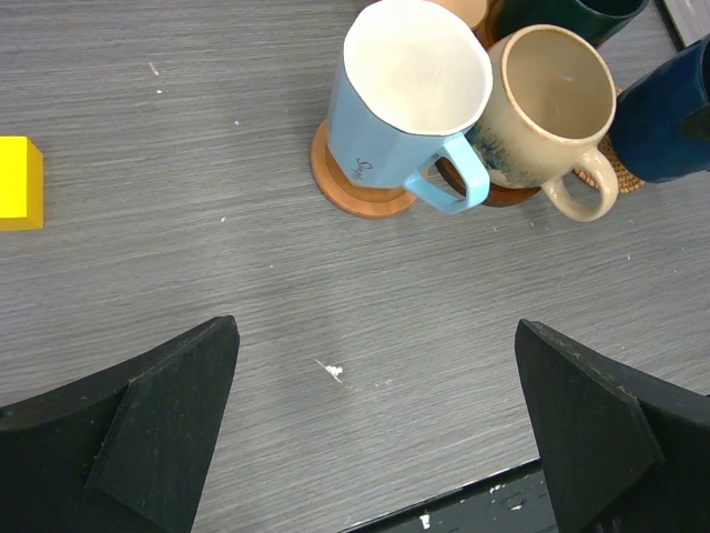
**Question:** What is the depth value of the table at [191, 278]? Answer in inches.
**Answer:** 12.6 in

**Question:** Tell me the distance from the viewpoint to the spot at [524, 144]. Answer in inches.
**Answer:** 11.6 in

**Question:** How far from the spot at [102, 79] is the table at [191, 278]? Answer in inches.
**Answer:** 5.9 in

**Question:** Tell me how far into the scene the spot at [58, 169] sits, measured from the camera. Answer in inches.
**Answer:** 12.5 in

